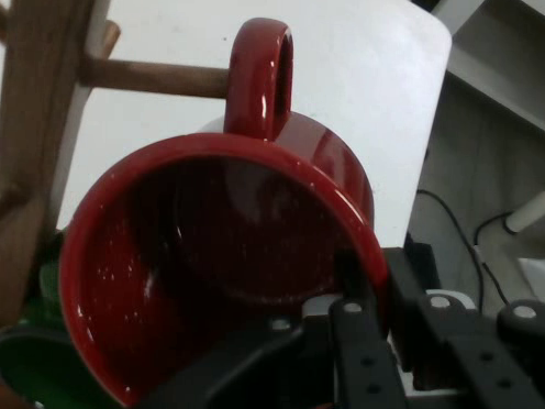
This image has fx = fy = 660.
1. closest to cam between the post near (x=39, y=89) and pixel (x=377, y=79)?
the post near (x=39, y=89)
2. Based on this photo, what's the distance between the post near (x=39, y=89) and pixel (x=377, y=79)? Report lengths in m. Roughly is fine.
0.51 m
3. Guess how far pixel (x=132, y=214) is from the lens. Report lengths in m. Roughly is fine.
0.21 m
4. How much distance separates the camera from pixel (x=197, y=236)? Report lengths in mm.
248 mm
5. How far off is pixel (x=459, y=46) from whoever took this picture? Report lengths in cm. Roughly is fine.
146 cm
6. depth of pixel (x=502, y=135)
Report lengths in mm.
1658 mm
